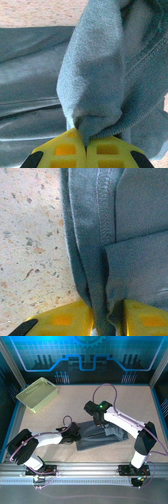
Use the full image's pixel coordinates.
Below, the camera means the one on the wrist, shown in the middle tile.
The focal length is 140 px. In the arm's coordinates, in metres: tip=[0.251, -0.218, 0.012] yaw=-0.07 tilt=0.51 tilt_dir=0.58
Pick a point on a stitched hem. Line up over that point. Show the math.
Stitched hem: pixel (103, 211)
Going straight down, the gripper lands at: (107, 305)
Gap right in the image ≈ -0.003 m
Gap up in the image ≈ 0.059 m
Image right, in the arm's axes = (cos(yaw), sin(yaw)) = (cos(-0.07), sin(-0.07)) = (0.998, -0.070)
Image up, in the arm's axes = (-sin(yaw), cos(yaw)) = (0.070, 0.998)
Move = gap right × image right + gap up × image up = -0.003 × (0.998, -0.070) + 0.059 × (0.070, 0.998) = (0.001, 0.059) m
Goal = tip + move = (0.251, -0.218) + (0.001, 0.059) = (0.252, -0.159) m
Length of the move = √(0.001² + 0.059²) = 0.059 m
Lined up already (within 0.02 m)? 0.059 ≥ 0.02, so no
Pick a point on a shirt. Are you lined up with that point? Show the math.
Shirt: pixel (163, 222)
Going straight down, the gripper lands at: (107, 305)
Gap right in the image ≈ 0.038 m
Gap up in the image ≈ 0.054 m
Image right, in the arm's axes = (cos(yaw), sin(yaw)) = (cos(-0.07), sin(-0.07)) = (0.998, -0.070)
Image up, in the arm's axes = (-sin(yaw), cos(yaw)) = (0.070, 0.998)
Move = gap right × image right + gap up × image up = 0.038 × (0.998, -0.070) + 0.054 × (0.070, 0.998) = (0.042, 0.051) m
Goal = tip + move = (0.251, -0.218) + (0.042, 0.051) = (0.293, -0.167) m
Length of the move = √(0.042² + 0.051²) = 0.066 m
Lined up (within 0.02 m)? 0.066 ≥ 0.02, so no
